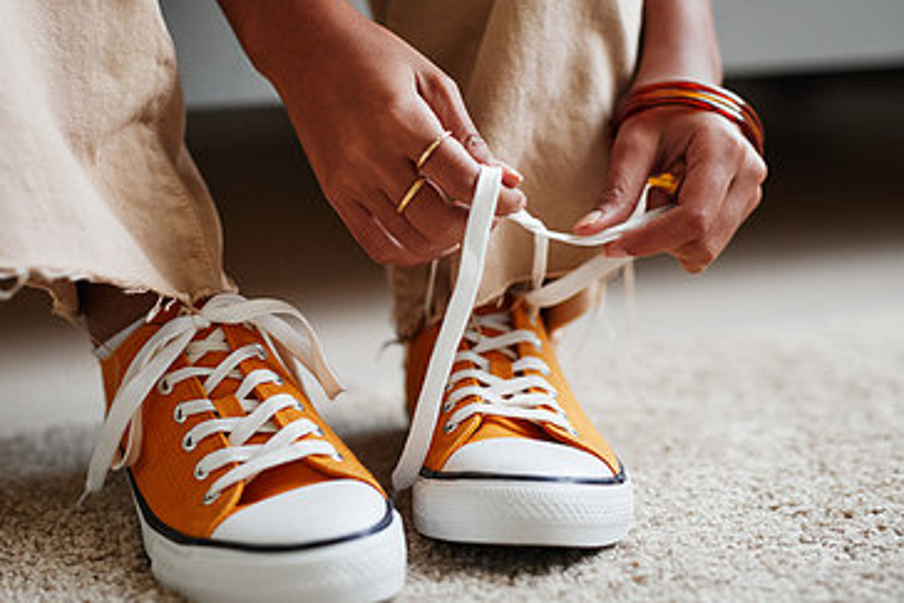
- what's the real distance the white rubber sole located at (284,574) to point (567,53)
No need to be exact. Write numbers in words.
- thirty-two centimetres
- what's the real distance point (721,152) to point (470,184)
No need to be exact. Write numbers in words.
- fifteen centimetres
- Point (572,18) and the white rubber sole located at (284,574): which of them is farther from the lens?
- point (572,18)
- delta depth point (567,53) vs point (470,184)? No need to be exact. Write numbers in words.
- eleven centimetres
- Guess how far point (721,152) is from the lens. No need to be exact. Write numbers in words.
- sixty-four centimetres
